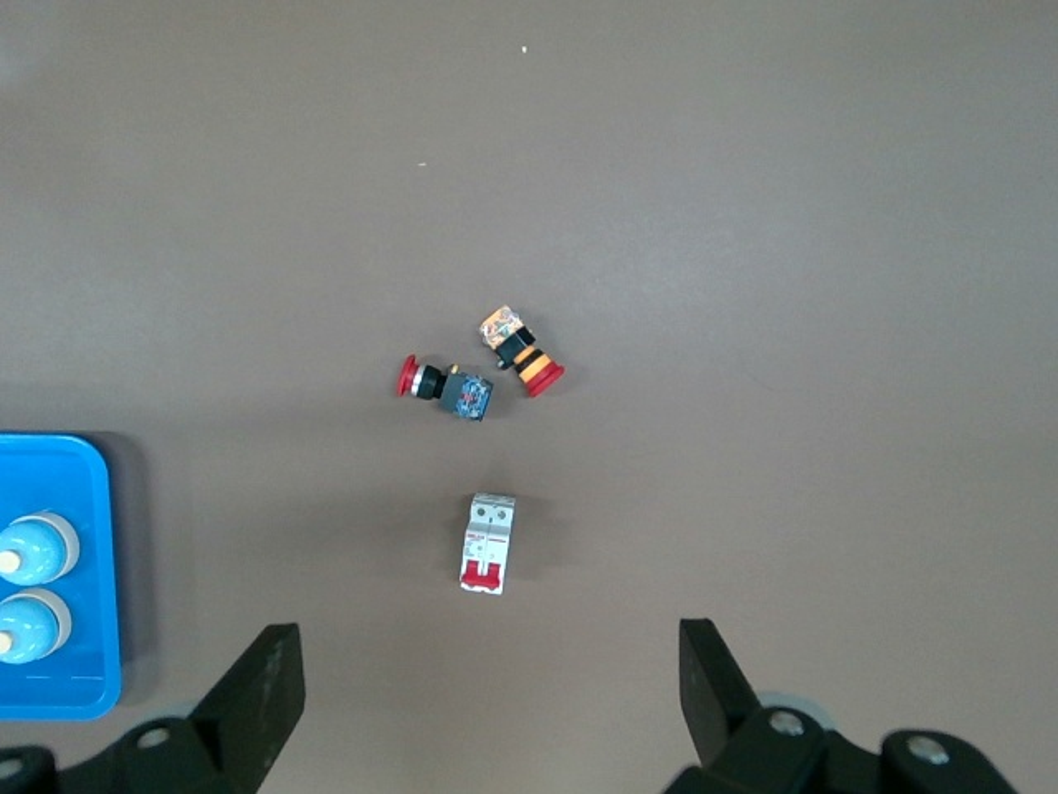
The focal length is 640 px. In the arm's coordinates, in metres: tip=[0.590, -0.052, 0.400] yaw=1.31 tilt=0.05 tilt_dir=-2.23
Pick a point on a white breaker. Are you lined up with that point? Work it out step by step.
White breaker: at (486, 541)
Going straight down, the gripper lands at: (537, 422)
Gap right in the picture ≈ -0.041 m
Gap up in the picture ≈ -0.088 m
Picture right, in the arm's axes = (cos(yaw), sin(yaw)) = (cos(1.31), sin(1.31)) = (0.258, 0.966)
Picture up, in the arm's axes = (-sin(yaw), cos(yaw)) = (-0.966, 0.258)
Move = gap right × picture right + gap up × picture up = -0.041 × (0.258, 0.966) + (-0.088) × (-0.966, 0.258) = (0.074, -0.062) m
Goal = tip + move = (0.590, -0.052) + (0.074, -0.062) = (0.664, -0.114) m
Length of the move = √(0.074² + (-0.062)²) = 0.097 m
Lined up (within 0.02 m)? 0.097 ≥ 0.02, so no
